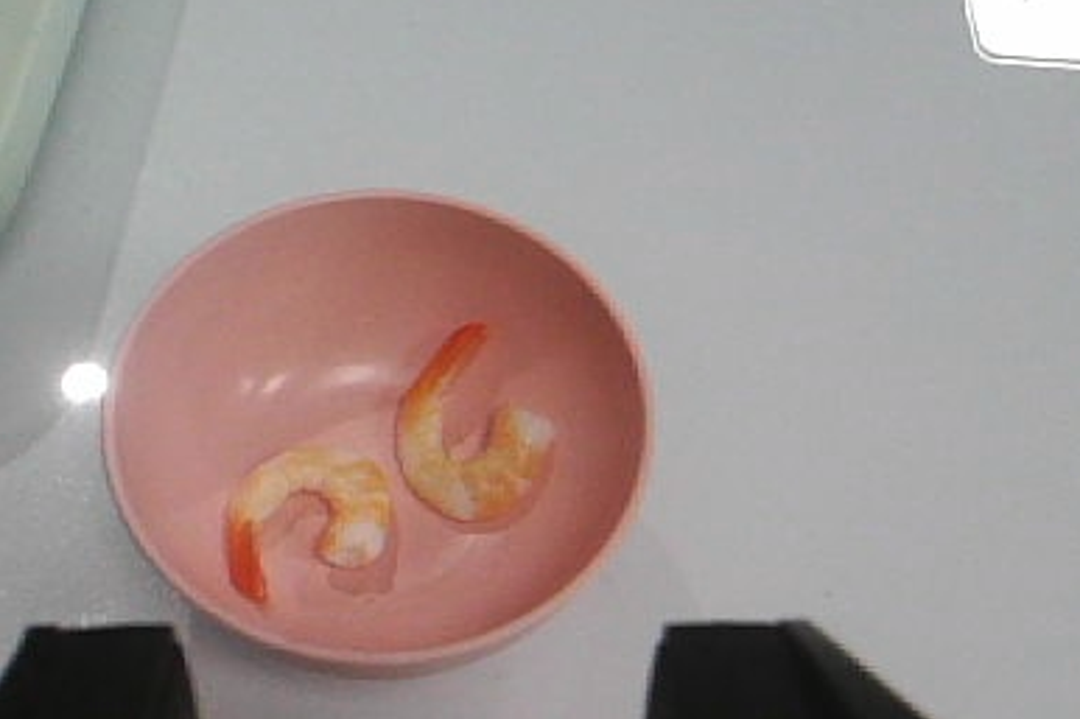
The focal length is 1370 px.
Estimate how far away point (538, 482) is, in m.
0.360
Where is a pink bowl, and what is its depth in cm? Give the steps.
Position in the image: (281, 339)
Edge pixels: (199, 604), (554, 250)
Apparent size = sqrt((554 - 199)^2 + (604 - 250)^2) = 501 px
Real size ≈ 12.5 cm
Depth = focal length * real size / apparent size = 1370 * 12.5 / 501 = 34.2 cm
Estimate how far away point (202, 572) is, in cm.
34.0
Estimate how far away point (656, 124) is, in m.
0.451
